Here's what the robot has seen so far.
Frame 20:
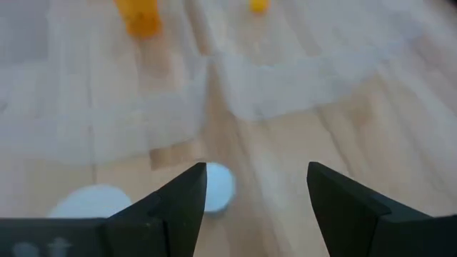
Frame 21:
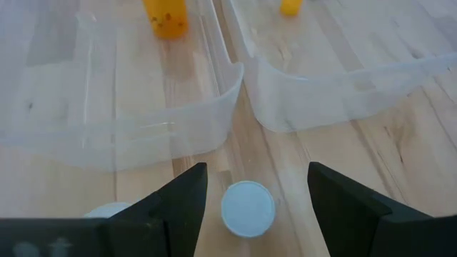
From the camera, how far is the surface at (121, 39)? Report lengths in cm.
24.4 centimeters
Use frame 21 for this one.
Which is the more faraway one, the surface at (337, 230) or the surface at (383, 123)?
the surface at (383, 123)
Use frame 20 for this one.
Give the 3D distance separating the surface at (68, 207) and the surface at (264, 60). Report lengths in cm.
20.8 centimeters
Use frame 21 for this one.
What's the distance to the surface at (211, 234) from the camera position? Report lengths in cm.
16.0 centimeters
